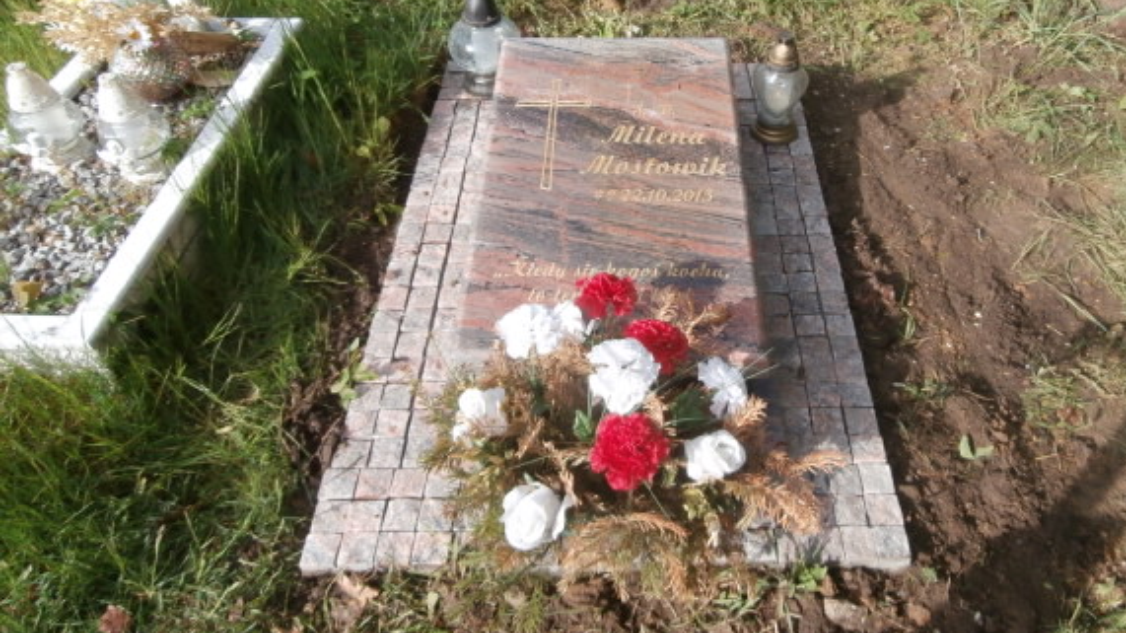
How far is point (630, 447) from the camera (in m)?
1.01
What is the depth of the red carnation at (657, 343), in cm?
115.0
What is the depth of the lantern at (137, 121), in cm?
155.0
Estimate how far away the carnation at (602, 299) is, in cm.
138.0
